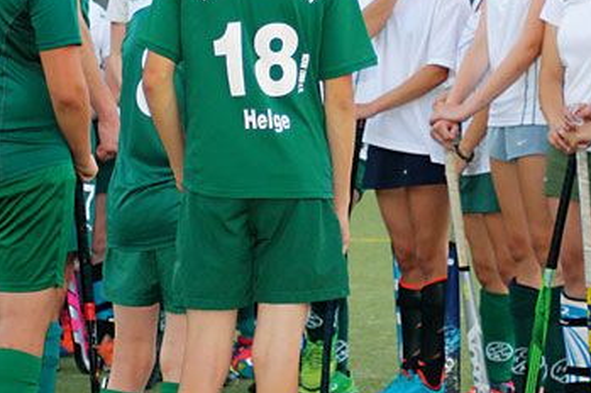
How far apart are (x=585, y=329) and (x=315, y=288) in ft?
13.3

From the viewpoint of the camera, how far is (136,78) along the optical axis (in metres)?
10.5

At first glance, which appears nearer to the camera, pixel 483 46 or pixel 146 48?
pixel 146 48

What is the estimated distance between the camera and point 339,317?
50.1ft

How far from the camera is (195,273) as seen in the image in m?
9.62

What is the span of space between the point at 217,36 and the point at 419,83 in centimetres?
513

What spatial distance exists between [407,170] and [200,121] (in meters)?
5.11

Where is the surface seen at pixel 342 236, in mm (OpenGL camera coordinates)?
(130, -109, -9936)

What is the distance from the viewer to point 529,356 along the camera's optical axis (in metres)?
13.5

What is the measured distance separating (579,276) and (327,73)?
13.4ft

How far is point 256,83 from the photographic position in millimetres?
9510

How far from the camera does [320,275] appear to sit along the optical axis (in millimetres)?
9659

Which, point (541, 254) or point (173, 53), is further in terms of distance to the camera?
point (541, 254)

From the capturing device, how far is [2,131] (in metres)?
10.8

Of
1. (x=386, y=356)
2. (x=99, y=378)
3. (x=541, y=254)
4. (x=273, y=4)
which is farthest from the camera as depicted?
(x=386, y=356)

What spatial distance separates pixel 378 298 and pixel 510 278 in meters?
5.73

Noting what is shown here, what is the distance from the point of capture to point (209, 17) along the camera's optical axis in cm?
950

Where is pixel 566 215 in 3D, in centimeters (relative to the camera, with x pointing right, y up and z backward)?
(100, -7, -1337)

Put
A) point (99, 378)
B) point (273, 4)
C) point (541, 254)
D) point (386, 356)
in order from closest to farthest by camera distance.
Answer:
1. point (273, 4)
2. point (99, 378)
3. point (541, 254)
4. point (386, 356)

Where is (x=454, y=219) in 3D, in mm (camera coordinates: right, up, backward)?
(621, -89, -14152)

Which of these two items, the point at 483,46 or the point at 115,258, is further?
the point at 483,46

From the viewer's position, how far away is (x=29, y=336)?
35.6 ft

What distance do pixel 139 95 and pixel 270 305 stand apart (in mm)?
1048
